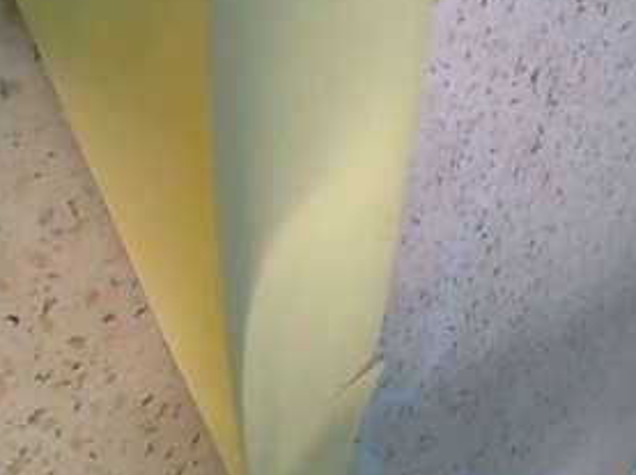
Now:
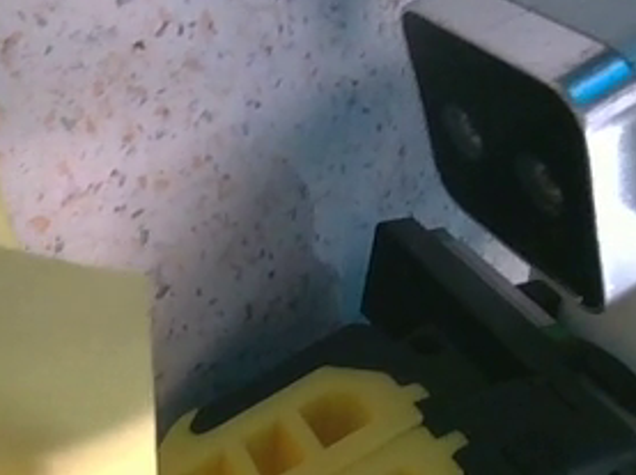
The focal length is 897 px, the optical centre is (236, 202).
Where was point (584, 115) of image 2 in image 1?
moved
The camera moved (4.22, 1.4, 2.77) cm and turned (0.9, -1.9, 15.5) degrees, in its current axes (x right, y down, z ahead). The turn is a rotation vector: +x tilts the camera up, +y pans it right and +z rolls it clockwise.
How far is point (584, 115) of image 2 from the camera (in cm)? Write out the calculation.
Match in image 1: it moved, so can't triangulate
Estimated depth ~ 11.0 cm
